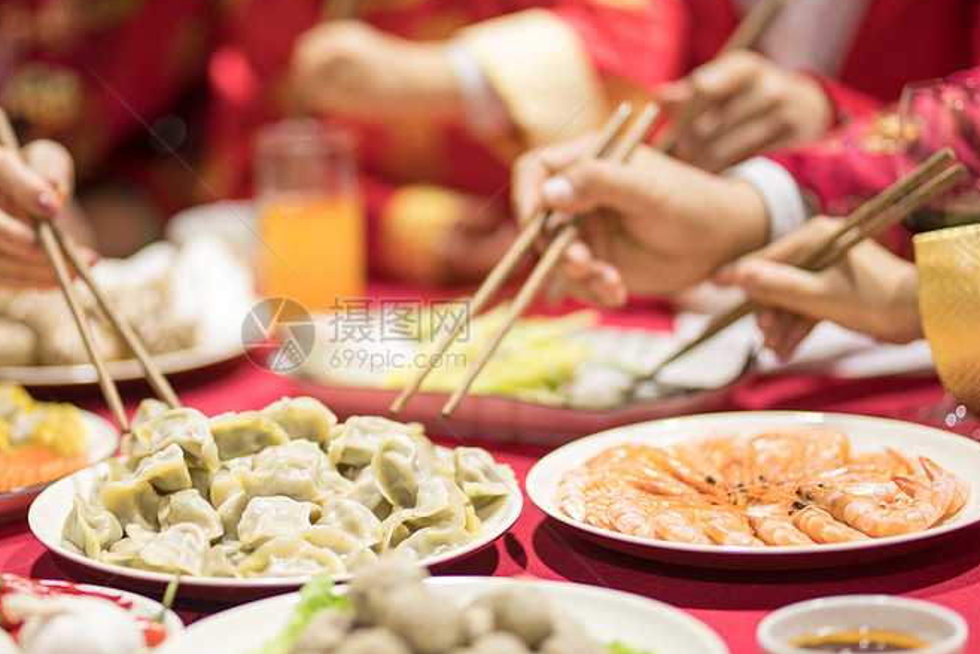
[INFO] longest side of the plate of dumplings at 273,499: 24.8 cm
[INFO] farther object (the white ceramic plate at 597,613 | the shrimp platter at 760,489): the shrimp platter
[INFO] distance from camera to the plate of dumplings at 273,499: 91.4 cm
